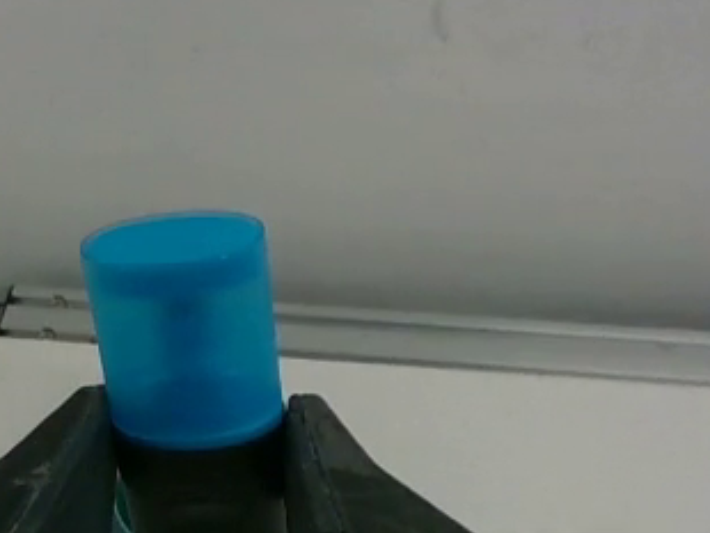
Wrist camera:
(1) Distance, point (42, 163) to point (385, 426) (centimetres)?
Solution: 28.1
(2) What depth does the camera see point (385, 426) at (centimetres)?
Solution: 55.9
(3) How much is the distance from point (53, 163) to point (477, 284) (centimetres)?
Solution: 30.2
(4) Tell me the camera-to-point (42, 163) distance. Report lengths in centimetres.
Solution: 57.5
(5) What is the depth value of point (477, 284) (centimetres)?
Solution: 64.3
